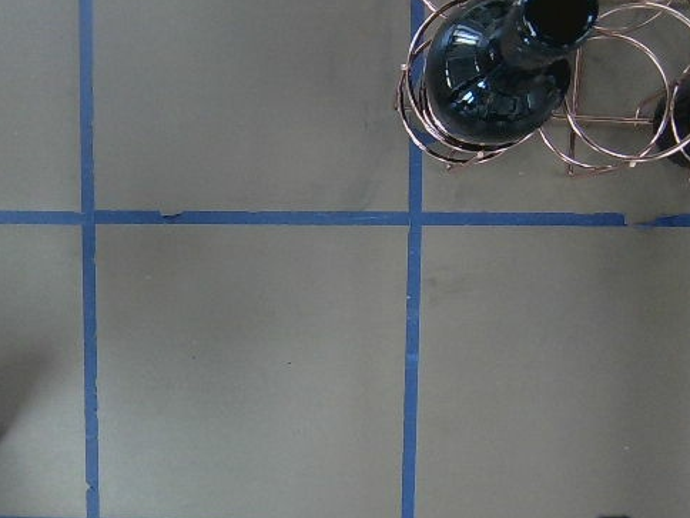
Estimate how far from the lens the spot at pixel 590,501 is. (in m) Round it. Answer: Roughly 0.49 m.
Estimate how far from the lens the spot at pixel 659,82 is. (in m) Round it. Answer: Roughly 0.48 m.
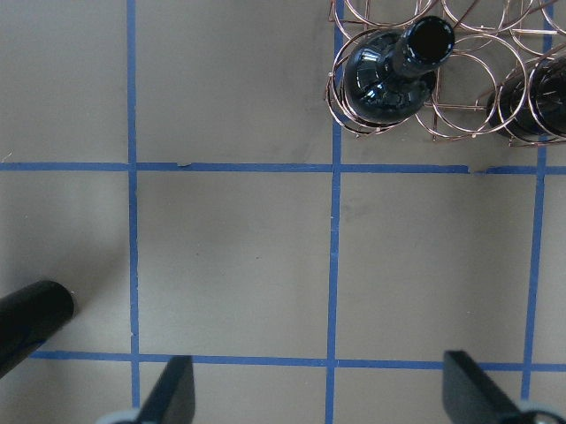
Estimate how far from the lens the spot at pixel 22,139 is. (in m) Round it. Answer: Roughly 0.49 m.
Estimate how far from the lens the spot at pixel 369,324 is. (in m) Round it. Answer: Roughly 0.50 m.
